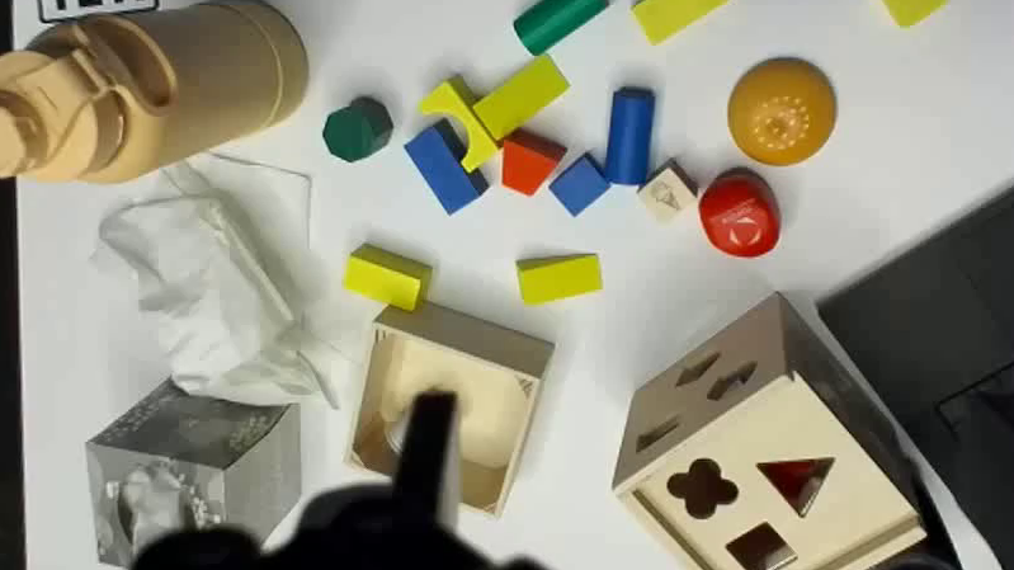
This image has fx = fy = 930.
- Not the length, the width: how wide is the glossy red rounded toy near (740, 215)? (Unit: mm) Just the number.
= 50
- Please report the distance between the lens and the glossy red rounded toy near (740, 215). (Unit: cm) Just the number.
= 62.5
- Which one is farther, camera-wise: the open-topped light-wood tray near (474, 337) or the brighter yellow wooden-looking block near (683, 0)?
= open-topped light-wood tray
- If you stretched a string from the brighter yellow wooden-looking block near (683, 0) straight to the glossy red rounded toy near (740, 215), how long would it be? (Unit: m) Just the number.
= 0.144
